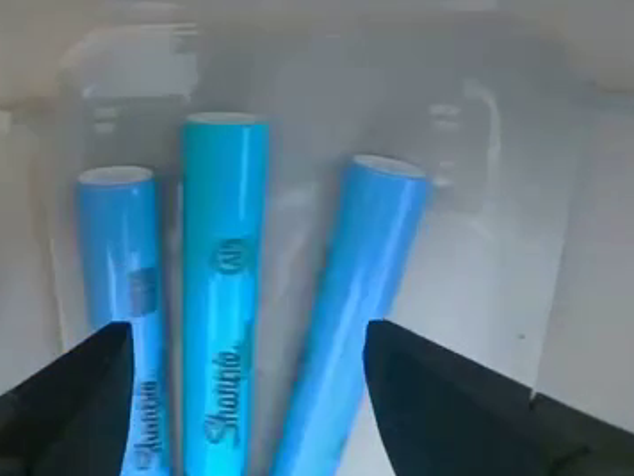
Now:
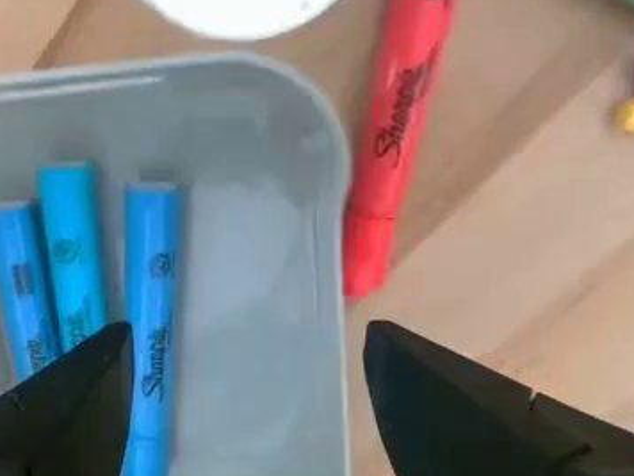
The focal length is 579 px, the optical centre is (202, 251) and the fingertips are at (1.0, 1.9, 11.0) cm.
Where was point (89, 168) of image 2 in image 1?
[268, 131]
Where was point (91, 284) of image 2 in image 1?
[257, 307]
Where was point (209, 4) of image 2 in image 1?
out of view
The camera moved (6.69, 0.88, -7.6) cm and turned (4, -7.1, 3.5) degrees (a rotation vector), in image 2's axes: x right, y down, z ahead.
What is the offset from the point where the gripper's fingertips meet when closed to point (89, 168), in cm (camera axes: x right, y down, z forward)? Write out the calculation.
Same point in image 1: (268, 131)
Lens distortion: small
With the camera's turn undone = (268, 131) rotated by (-4, 7.1, -3.5) degrees = (334, 165)
Disparity in x = 334 − 89 = 245 px
Pixels from centre = 334 − 202 = 132 px
Depth = (focal length × move right − pixels from centre × move ahead) ÷ disparity = (579 × 6.69 − 132 × (-7.6)) ÷ 245 = (3873.51 − (-1003.2)) ÷ 245 = 4876.71 ÷ 245 = 19.9 cm
Right of the camera = (x − centre x) × depth ÷ focal length = (89 − 202) × 19.9 ÷ 579 = -3.9 cm
Down from the camera = (y − centre y) × depth ÷ focal length = (168 − 251) × 19.9 ÷ 579 = -2.9 cm
From the fingertips = (right, down, depth) − fingertips = (-3.9, -2.9, 19.9) − (1.0, 1.9, 11.0) = (-4.9, -4.8, 8.9) cm
Between the fingers? no
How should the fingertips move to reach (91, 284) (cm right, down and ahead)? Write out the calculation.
Same point in image 1: (257, 307)
Lens distortion: small
With the camera's turn undone = (257, 307) rotated by (-4, 7.1, -3.5) degrees = (336, 344)
Disparity in x = 336 − 91 = 245 px
Pixels from centre = 336 − 202 = 134 px
Depth = (focal length × move right − pixels from centre × move ahead) ÷ disparity = (579 × 6.69 − 134 × (-7.6)) ÷ 245 = (3873.51 − (-1018.4)) ÷ 245 = 4891.91 ÷ 245 = 20.0 cm
Right of the camera = (x − centre x) × depth ÷ focal length = (91 − 202) × 20.0 ÷ 579 = -3.8 cm
Down from the camera = (y − centre y) × depth ÷ focal length = (284 − 251) × 20.0 ÷ 579 = 1.1 cm
From the fingertips = (right, down, depth) − fingertips = (-3.8, 1.1, 20.0) − (1.0, 1.9, 11.0) = (-4.8, -0.8, 9.0) cm
Between the fingers? no
